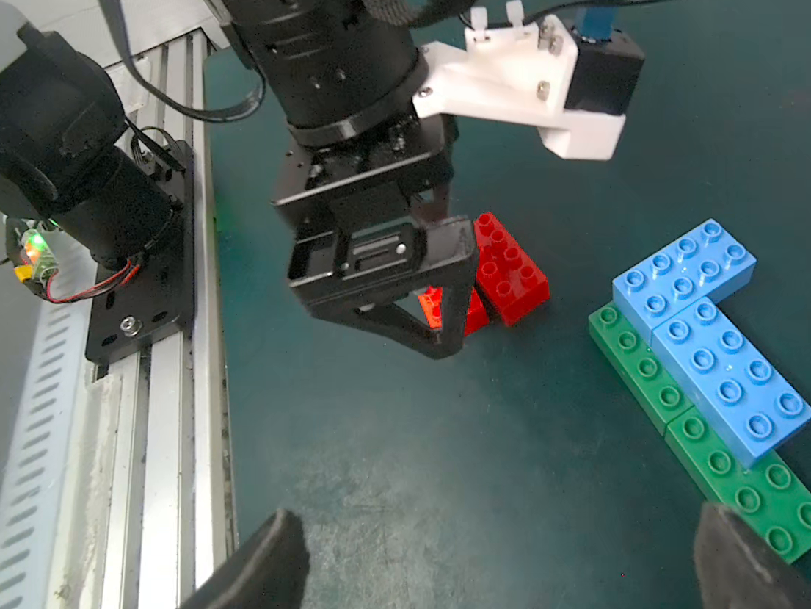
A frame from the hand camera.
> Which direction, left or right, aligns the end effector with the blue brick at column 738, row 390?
Right
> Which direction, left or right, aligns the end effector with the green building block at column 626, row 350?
Right
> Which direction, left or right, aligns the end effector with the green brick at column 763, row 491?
Right
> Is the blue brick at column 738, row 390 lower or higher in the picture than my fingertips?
Higher
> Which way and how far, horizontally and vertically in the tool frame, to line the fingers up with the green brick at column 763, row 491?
Right by 122 millimetres, then down by 92 millimetres
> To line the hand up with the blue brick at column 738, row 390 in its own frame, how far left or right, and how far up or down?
Right by 112 millimetres, then down by 55 millimetres
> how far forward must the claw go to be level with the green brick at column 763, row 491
90 millimetres
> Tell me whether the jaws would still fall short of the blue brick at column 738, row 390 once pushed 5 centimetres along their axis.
Yes
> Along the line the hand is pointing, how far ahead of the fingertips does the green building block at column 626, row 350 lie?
150 millimetres
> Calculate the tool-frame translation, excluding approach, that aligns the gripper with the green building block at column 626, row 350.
Right by 75 millimetres, then down by 66 millimetres
